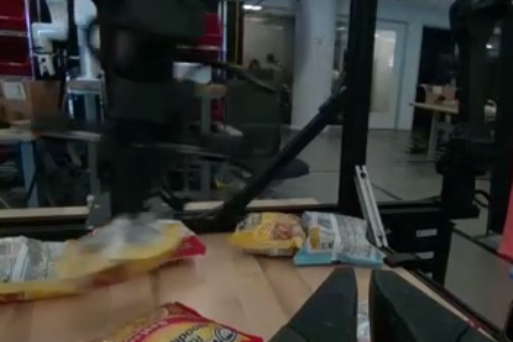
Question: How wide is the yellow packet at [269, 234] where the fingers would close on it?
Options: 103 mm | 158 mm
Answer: 103 mm

